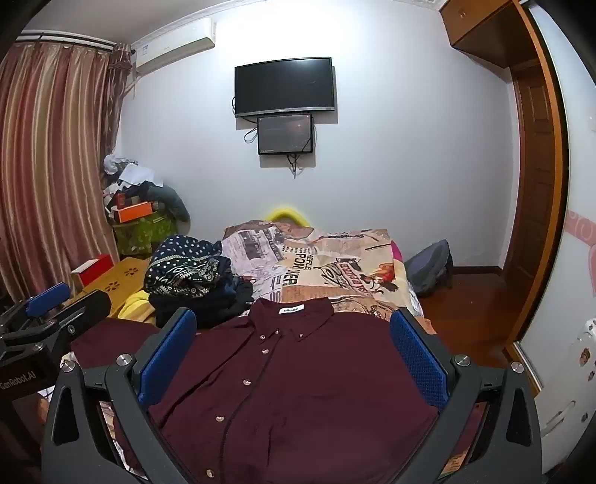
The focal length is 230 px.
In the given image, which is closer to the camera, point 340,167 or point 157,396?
point 157,396

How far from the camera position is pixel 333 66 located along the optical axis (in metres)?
1.292

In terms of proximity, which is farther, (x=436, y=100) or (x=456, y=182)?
(x=456, y=182)

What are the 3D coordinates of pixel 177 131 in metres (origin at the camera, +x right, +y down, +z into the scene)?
(-0.993, -0.935, 1.575)

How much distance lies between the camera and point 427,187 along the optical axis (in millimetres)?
1525

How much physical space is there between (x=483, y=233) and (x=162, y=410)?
2.308 metres

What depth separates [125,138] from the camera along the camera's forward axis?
1.609 metres

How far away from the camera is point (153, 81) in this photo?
1.411 m

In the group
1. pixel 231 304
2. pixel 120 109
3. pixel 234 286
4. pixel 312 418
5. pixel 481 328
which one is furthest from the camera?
pixel 120 109

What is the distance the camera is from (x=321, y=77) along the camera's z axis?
128.8 centimetres

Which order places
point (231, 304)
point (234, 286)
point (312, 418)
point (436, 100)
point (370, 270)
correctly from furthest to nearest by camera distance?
1. point (436, 100)
2. point (370, 270)
3. point (234, 286)
4. point (231, 304)
5. point (312, 418)

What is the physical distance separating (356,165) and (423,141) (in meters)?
0.568

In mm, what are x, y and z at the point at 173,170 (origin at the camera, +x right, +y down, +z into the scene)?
(-1053, -614, 1696)

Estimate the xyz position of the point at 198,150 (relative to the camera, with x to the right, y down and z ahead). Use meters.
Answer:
(-0.785, -0.738, 1.622)

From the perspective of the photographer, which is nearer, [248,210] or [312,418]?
[312,418]

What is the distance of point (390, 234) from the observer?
1.695m

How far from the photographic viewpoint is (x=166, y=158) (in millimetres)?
1662

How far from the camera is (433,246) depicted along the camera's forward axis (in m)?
1.461

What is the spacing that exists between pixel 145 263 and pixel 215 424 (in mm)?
977

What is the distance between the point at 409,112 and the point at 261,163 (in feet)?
3.847

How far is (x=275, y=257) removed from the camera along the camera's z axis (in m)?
0.888

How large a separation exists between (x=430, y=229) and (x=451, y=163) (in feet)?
1.855

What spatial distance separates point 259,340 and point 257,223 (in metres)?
0.670
